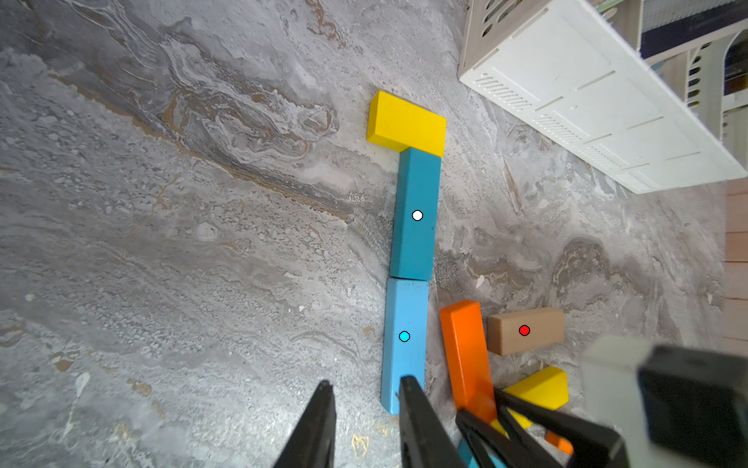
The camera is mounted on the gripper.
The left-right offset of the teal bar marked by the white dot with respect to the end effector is 3.7 centimetres right.
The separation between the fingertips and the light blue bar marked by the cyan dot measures 9.3 centimetres.
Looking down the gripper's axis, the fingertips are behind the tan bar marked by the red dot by 11.2 centimetres.
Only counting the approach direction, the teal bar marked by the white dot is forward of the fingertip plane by 11.5 centimetres.
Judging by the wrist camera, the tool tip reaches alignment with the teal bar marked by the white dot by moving up.
